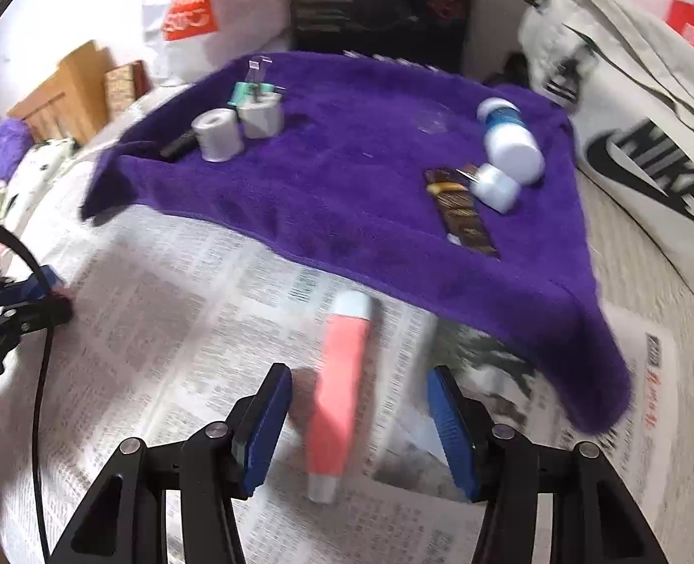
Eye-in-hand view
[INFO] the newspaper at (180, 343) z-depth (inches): 5.2
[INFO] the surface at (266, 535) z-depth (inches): 3.4
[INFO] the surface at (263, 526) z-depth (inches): 3.5
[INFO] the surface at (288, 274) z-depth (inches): 6.0
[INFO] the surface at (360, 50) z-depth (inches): 11.1
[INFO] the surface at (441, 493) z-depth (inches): 3.8
